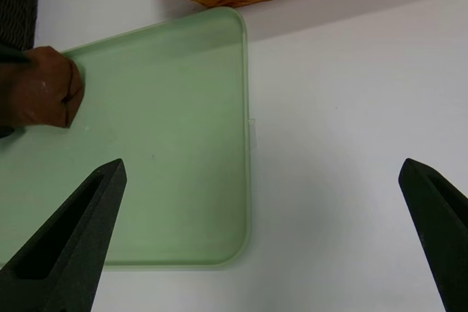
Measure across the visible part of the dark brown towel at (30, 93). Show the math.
True size ~ 8.5 cm
Edge pixels: (30, 125), (31, 49)
Size in the image = sqrt((31 - 30)**2 + (125 - 49)**2) = 76 px
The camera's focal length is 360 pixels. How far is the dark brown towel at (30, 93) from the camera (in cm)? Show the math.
Depth = focal length * true size / size in the image = 360 * 8.5 / 76 = 40.3 cm
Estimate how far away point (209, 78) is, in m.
0.372
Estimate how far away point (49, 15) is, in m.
0.495
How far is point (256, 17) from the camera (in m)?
0.371
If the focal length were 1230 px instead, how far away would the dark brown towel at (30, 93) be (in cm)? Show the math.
Depth = focal length * true size / size in the image = 1230 * 8.5 / 76 = 137.6 cm
